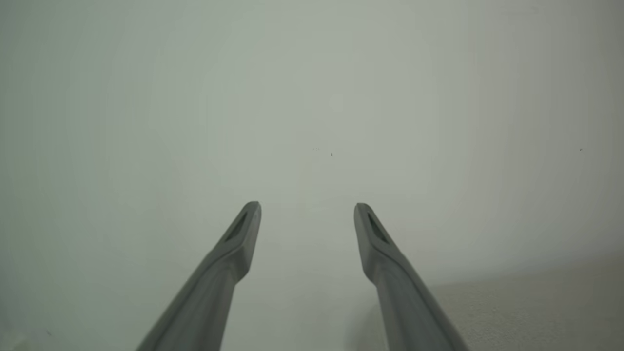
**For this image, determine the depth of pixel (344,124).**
19.8 inches

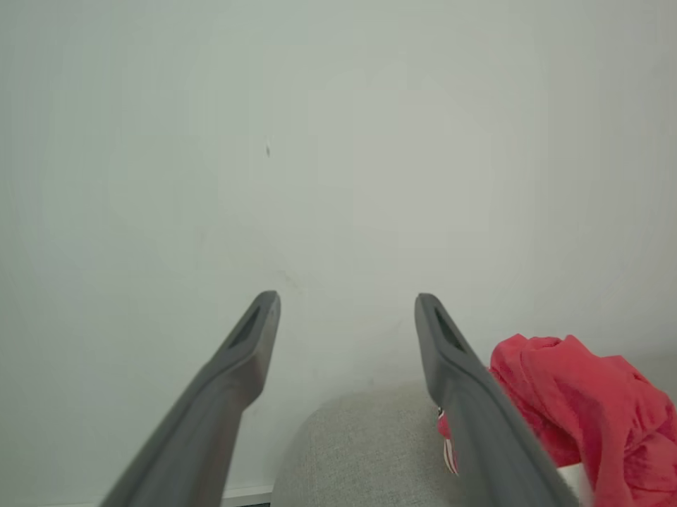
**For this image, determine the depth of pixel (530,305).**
21.4 inches

